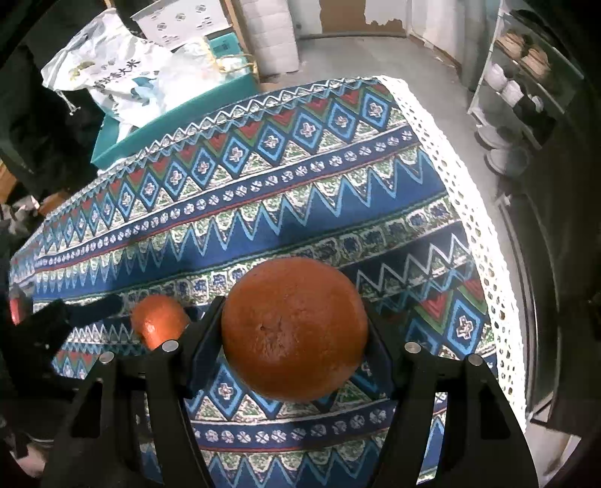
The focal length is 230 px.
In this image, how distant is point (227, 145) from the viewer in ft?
0.708

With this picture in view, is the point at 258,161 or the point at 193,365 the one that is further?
the point at 258,161

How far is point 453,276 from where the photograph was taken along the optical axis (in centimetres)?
13.2

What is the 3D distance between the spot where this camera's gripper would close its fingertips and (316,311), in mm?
55

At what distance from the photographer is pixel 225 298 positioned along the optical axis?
0.111 meters

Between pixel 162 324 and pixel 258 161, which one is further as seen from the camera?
pixel 258 161

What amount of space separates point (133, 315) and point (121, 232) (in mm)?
125

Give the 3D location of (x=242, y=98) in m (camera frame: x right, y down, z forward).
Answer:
(-0.081, -0.241, 0.329)

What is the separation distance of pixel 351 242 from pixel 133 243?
0.221m

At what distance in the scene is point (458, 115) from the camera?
2.125ft

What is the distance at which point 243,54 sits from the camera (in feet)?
1.020

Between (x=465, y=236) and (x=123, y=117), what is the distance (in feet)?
1.878

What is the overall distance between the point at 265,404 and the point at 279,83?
105.1cm

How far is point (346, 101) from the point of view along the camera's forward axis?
0.645ft

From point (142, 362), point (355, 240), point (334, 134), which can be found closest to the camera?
point (142, 362)

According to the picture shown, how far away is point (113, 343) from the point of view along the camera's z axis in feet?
0.582

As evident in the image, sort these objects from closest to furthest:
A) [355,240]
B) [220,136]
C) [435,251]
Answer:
[435,251], [355,240], [220,136]

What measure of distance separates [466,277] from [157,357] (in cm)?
18.3

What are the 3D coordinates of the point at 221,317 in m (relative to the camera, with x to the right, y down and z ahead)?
(-0.032, 0.034, 0.098)

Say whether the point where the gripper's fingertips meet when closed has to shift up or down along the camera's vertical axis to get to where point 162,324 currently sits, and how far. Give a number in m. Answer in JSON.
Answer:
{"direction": "down", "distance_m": 0.022}

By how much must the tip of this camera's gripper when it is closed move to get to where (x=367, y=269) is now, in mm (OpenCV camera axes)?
(52, -18, 25)

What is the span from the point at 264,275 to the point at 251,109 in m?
0.199

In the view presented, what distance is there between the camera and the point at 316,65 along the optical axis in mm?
853

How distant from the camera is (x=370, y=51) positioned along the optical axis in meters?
0.872

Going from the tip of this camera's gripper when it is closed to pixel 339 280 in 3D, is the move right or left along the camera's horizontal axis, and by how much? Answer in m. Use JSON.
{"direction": "right", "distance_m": 0.018}

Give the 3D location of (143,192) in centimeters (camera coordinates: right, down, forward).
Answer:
(-16.7, -5.7, 22.1)

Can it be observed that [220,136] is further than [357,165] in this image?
Yes
